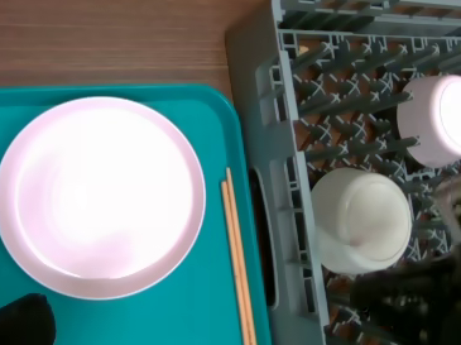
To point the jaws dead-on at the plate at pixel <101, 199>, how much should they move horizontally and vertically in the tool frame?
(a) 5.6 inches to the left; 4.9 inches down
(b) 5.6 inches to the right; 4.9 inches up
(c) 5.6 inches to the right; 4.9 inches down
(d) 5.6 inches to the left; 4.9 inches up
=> a
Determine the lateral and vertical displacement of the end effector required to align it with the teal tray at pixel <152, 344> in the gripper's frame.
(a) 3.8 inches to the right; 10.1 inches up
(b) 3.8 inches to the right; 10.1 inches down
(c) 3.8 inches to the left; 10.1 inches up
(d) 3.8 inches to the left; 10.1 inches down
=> d
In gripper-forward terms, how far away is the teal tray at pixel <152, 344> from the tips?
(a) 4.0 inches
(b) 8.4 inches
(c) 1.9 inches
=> b
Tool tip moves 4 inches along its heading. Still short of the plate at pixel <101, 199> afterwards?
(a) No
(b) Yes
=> b
